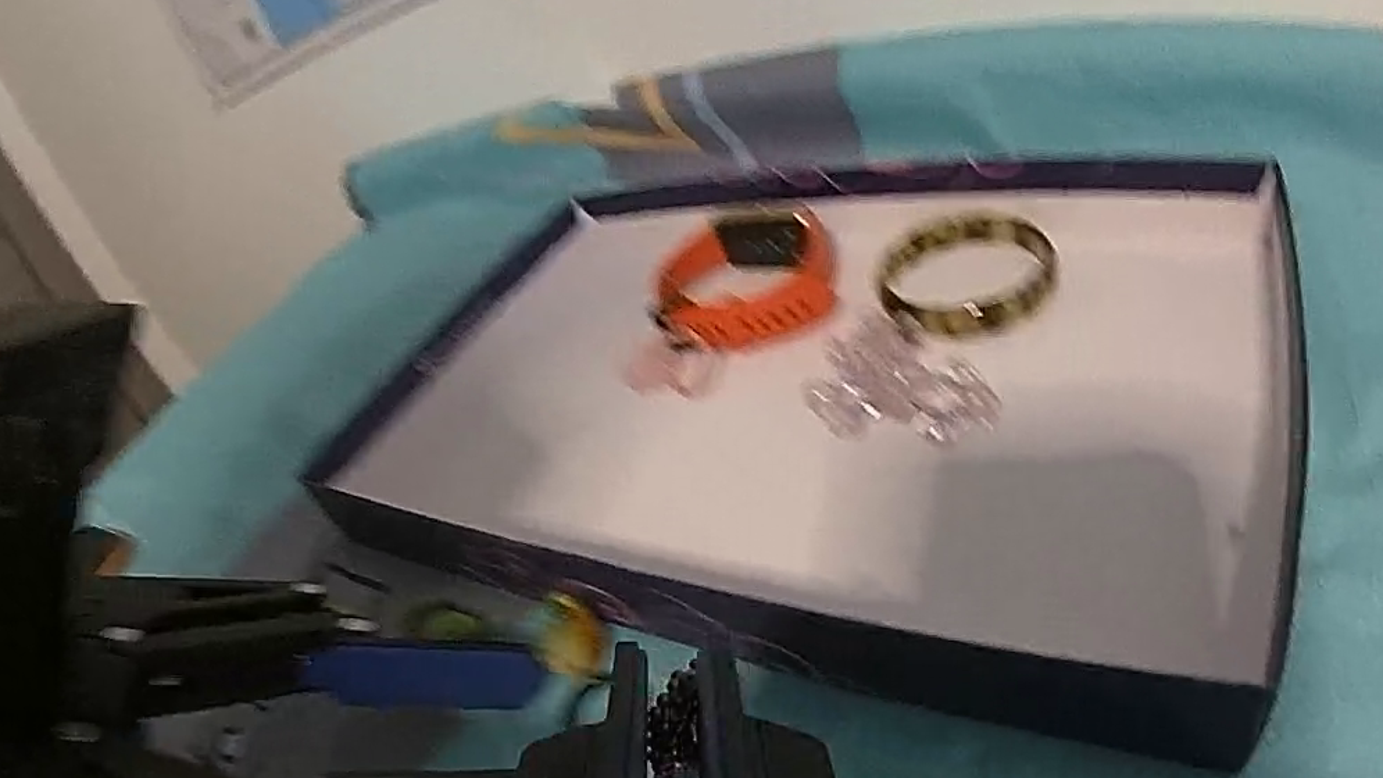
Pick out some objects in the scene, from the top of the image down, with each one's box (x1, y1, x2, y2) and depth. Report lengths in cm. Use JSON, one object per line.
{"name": "orange smart band", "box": [653, 208, 836, 353], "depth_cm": 30.4}
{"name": "black gold bangle", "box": [876, 213, 1058, 336], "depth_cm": 24.0}

